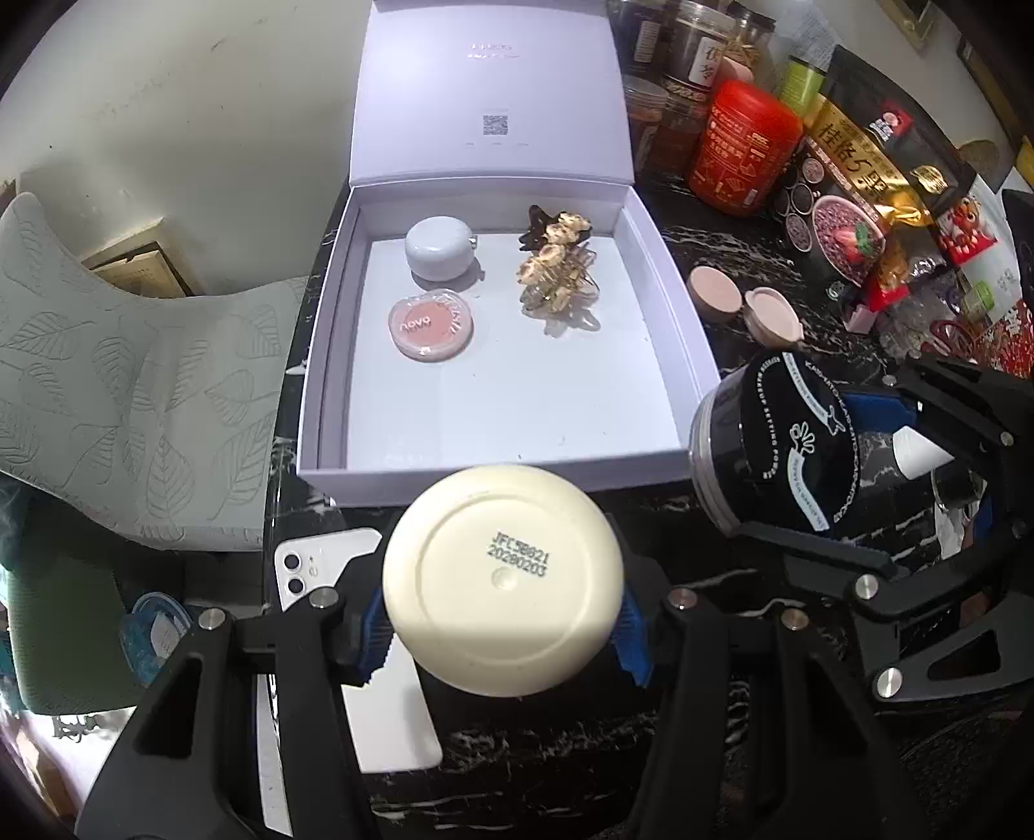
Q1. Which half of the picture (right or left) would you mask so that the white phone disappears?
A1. Left.

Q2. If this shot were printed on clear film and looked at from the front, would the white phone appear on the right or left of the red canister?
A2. Left.

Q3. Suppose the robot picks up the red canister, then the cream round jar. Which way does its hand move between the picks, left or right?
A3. Left.

